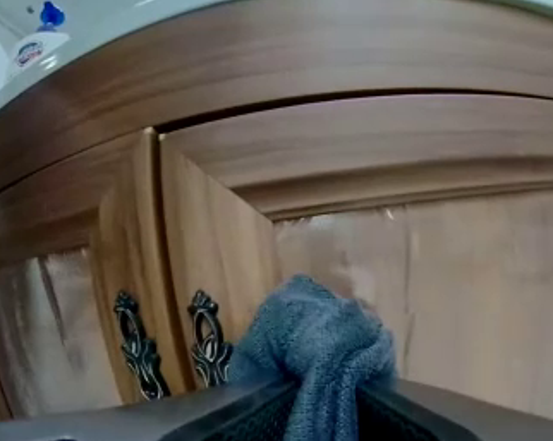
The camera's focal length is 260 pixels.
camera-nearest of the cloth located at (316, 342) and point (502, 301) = the cloth located at (316, 342)
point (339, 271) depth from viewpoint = 11 centimeters
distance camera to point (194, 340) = 11 centimeters
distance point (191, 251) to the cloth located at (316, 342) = 7 centimeters
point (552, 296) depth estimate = 9 centimeters
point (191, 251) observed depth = 12 centimeters
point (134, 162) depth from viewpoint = 12 centimeters
